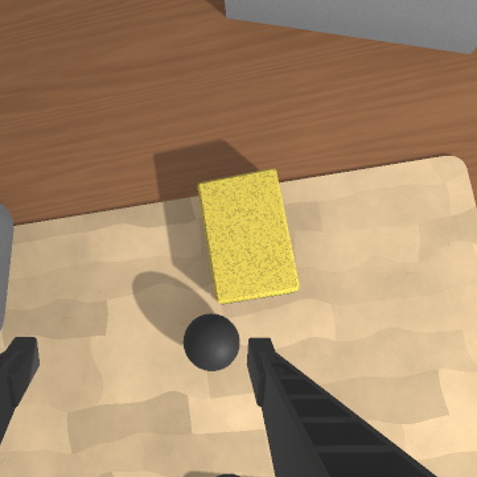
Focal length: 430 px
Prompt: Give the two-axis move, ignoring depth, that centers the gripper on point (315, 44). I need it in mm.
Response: right by 130 / up by 119

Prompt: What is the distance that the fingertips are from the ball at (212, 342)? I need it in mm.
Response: 179

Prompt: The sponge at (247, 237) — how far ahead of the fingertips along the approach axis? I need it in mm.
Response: 196

